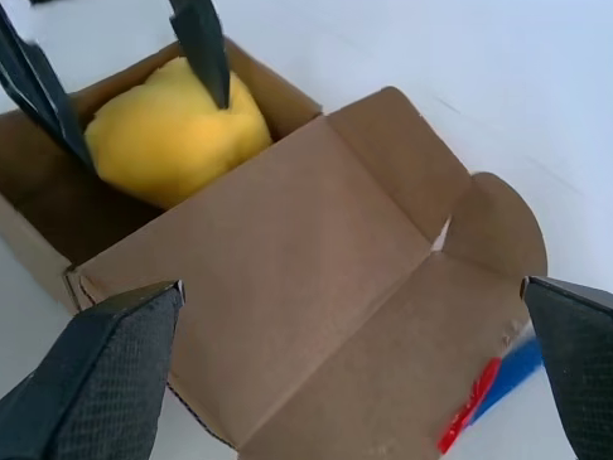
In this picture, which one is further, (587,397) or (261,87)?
(261,87)

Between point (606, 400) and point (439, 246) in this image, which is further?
point (439, 246)

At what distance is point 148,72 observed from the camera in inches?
9.73

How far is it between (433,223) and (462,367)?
0.08 m

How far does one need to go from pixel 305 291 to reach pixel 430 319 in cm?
6.6

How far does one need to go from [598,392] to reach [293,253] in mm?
156

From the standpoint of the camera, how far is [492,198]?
0.24 m

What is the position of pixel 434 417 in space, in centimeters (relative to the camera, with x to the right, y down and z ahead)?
(5.5, 8.1, 20.8)

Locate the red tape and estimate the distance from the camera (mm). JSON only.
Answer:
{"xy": [468, 411], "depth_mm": 210}

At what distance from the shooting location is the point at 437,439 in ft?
0.66

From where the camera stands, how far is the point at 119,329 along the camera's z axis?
7.2 cm

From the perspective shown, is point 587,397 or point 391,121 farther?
point 391,121

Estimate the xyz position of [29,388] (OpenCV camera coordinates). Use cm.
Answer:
(-3.4, 2.0, 6.2)

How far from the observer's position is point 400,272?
0.827 ft

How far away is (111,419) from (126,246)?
0.389 ft

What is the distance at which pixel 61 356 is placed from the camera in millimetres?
67

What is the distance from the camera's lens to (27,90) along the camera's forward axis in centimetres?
18.3

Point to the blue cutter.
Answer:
(521, 368)

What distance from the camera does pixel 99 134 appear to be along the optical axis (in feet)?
0.72
